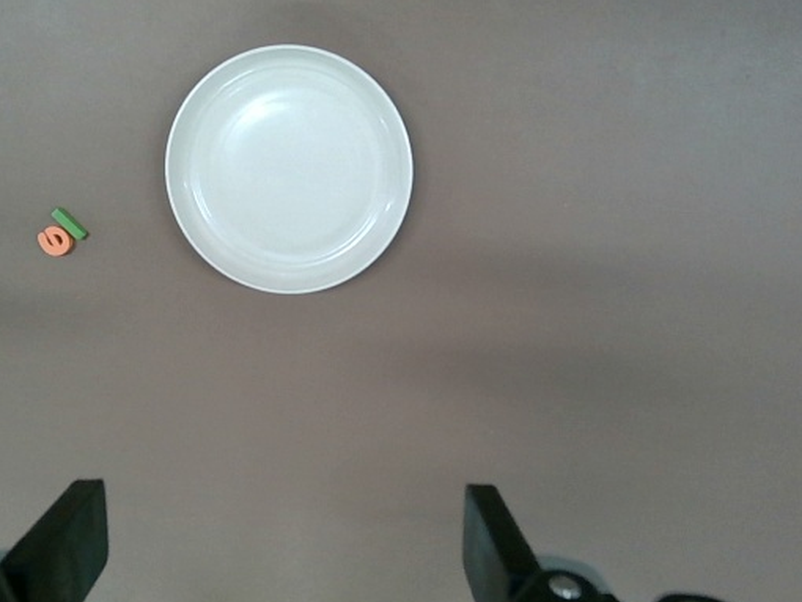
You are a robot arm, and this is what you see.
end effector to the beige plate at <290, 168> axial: 36 centimeters
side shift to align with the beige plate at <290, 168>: left: 2 centimeters
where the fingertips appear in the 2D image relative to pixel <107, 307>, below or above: below
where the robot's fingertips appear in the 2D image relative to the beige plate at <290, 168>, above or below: below
